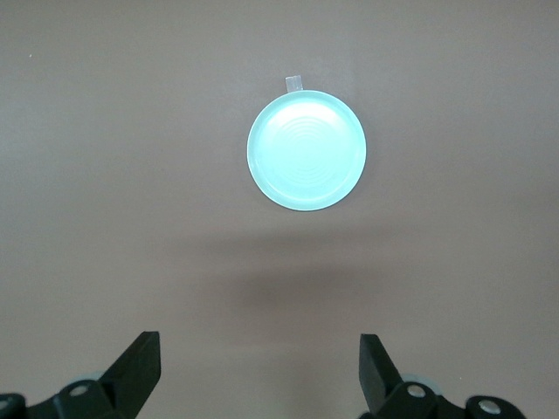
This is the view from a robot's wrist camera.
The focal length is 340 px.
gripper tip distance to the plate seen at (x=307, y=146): 40 centimeters.
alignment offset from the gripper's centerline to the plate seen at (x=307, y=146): Right 5 centimeters and up 13 centimeters.
